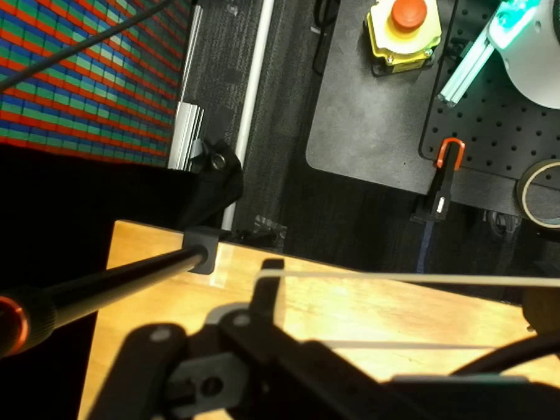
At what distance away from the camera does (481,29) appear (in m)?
0.537

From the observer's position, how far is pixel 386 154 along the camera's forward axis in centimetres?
57.2

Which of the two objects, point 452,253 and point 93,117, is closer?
point 93,117

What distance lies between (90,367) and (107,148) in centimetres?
59.2

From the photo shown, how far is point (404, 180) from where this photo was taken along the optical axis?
57.0 centimetres

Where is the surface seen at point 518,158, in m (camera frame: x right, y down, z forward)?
(0.297, -0.065, 0.540)

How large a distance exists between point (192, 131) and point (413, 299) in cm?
101.6

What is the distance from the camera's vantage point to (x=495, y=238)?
134.1cm

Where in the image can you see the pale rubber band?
(430, 277)

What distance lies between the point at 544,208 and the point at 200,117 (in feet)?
3.636

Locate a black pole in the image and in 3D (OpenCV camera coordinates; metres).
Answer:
(127, 282), at (-0.135, 0.065, 0.419)

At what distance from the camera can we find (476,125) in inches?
21.53

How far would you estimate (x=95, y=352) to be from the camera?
25.50 inches

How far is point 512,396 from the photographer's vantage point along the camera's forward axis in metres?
0.088

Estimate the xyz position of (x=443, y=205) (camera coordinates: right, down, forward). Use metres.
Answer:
(0.203, -0.006, 0.547)

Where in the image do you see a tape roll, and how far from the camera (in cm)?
(554, 221), 53.3 cm

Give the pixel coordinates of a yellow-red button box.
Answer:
(404, 30)

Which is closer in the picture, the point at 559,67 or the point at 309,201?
the point at 559,67

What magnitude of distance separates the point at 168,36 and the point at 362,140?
0.919 m

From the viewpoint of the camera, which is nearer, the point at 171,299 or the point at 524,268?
the point at 171,299

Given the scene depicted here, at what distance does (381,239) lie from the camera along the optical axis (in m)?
1.405
